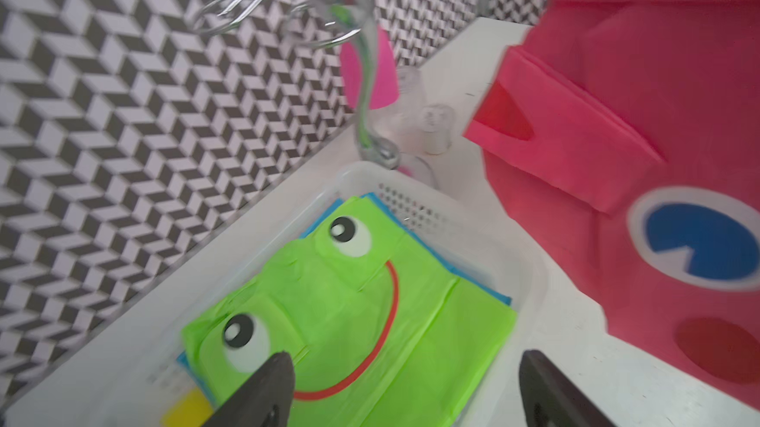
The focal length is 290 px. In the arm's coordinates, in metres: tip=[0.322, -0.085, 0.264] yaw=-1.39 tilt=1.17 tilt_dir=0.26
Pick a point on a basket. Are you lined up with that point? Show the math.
Basket: pixel (410, 208)
Where the gripper would land, going straight down: (422, 405)
Gap right in the image ≈ 0.003 m
Gap up in the image ≈ 0.181 m
Image right, in the arm's axes = (cos(yaw), sin(yaw)) = (cos(-1.39), sin(-1.39)) = (0.180, -0.984)
Image up, in the arm's axes = (-sin(yaw), cos(yaw)) = (0.984, 0.180)
Move = gap right × image right + gap up × image up = 0.003 × (0.180, -0.984) + 0.181 × (0.984, 0.180) = (0.179, 0.030) m
Target = tip + move = (0.322, -0.085) + (0.179, 0.030) = (0.501, -0.055) m
Length of the move = √(0.179² + 0.030²) = 0.181 m
Lined up (within 0.02 m)? 0.181 ≥ 0.02, so no
